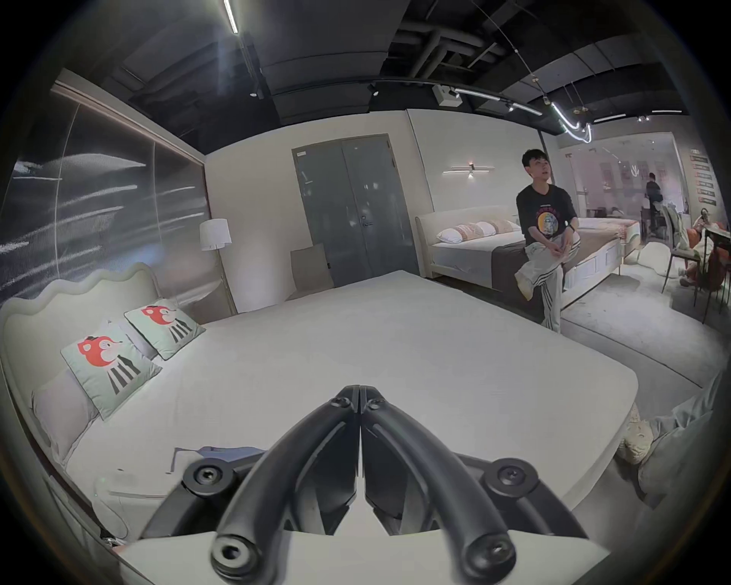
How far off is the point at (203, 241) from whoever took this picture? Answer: ~188 cm
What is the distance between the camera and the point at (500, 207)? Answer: ~316 cm
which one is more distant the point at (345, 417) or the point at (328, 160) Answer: the point at (328, 160)
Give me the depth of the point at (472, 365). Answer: ~40 cm
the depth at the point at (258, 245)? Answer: ~274 cm
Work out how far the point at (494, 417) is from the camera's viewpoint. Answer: ~26 cm
